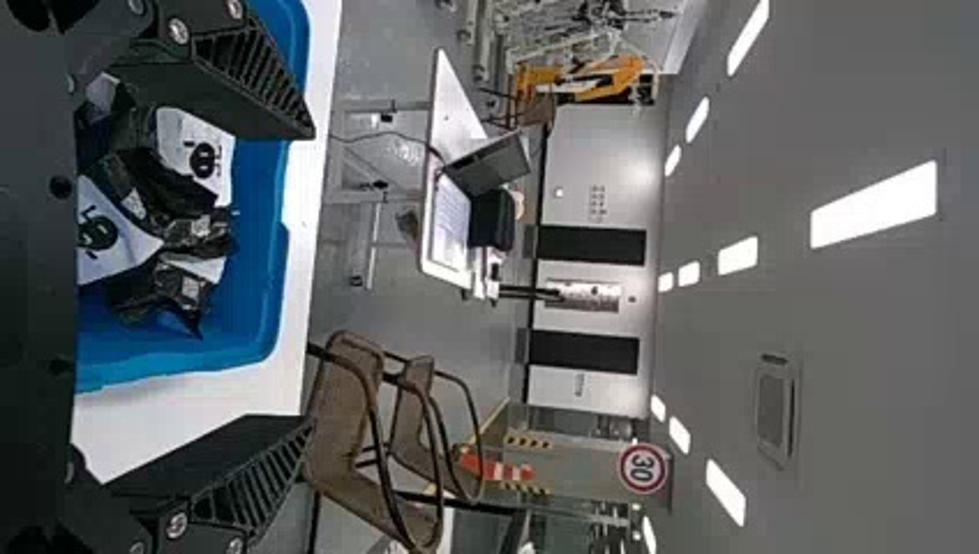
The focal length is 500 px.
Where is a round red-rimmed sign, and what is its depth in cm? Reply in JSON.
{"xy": [643, 467], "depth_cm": 472.8}
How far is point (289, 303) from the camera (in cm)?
59.7
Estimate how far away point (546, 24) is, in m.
5.263
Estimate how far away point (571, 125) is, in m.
9.298
